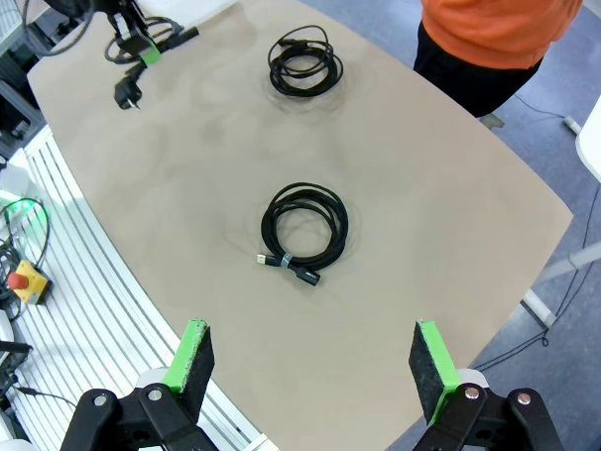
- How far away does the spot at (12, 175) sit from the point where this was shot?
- 28.9 inches
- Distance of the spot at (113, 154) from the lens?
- 24.1 inches
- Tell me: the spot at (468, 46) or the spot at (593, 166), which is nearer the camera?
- the spot at (593, 166)
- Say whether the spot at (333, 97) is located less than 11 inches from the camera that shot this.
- no
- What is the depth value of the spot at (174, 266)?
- 21.0 inches
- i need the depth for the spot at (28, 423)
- 23.3 inches
